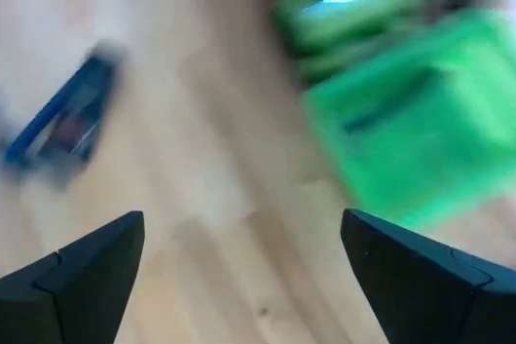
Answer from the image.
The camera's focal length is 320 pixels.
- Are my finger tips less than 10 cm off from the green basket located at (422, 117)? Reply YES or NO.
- NO.
